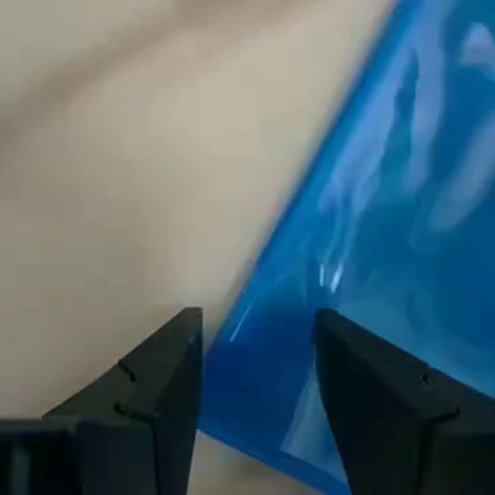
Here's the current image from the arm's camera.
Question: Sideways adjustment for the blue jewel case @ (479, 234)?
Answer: Right: 6.8 cm.

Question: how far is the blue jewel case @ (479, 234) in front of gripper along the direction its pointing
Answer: 3.1 cm.

